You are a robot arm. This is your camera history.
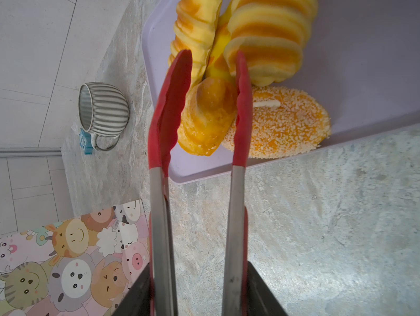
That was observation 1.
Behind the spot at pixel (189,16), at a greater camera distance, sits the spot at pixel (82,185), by forty-two centimetres.
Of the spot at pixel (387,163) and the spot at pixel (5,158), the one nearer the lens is the spot at pixel (387,163).
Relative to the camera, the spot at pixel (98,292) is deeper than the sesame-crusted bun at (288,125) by eleven centimetres.
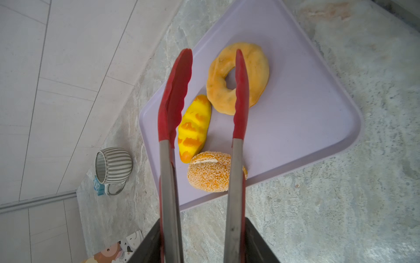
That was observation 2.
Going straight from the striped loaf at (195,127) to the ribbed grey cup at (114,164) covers twenty-seven centimetres.
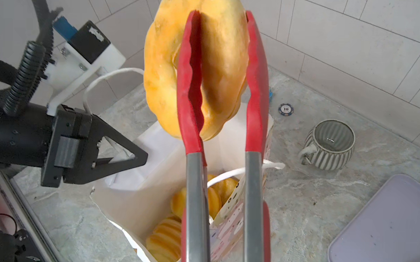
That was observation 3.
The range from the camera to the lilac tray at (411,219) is forty-three centimetres.
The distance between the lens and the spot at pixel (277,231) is forty-six centimetres.
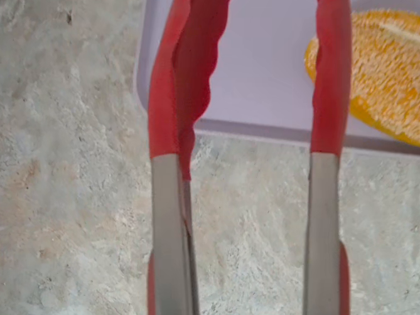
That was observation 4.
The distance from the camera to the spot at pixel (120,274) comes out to thirty-two centimetres.
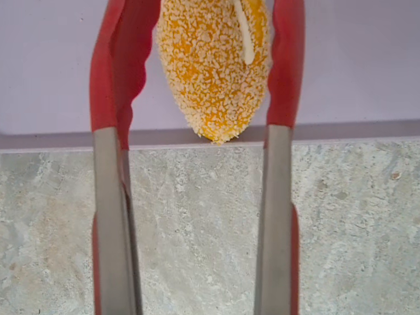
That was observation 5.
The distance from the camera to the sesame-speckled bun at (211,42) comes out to nineteen centimetres.
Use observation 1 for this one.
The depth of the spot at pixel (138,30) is thirty-five centimetres.
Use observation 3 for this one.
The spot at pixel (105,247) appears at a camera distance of forty-nine centimetres.
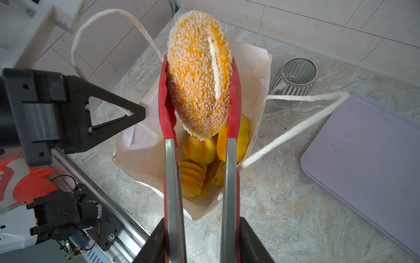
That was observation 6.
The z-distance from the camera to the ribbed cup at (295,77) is forty-two centimetres.
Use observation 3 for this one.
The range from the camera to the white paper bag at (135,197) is thirty-two centimetres.
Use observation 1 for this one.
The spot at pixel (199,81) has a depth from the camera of twenty-one centimetres.
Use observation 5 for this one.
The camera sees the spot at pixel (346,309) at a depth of twenty-four centimetres.
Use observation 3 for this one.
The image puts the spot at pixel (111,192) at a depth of twenty-nine centimetres.
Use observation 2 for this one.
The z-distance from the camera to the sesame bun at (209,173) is twenty-three centimetres.
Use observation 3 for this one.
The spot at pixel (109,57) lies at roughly twenty-six centimetres from the camera.
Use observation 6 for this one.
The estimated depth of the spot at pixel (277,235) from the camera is thirty-five centimetres.
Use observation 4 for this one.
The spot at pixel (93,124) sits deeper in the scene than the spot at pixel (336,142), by twenty-two centimetres.
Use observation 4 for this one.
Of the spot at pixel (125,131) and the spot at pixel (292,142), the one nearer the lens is the spot at pixel (292,142).
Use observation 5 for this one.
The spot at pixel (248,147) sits twenty-four centimetres from the camera.
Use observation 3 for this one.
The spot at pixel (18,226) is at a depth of fifty-four centimetres.
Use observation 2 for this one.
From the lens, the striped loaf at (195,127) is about twenty-seven centimetres away.
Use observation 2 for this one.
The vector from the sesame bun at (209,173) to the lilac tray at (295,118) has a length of fourteen centimetres.
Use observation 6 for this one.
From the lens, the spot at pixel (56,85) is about thirteen centimetres away.
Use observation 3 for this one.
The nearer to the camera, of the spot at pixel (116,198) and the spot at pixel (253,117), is the spot at pixel (253,117).
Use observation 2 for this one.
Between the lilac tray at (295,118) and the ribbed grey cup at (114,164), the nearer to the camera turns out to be the lilac tray.
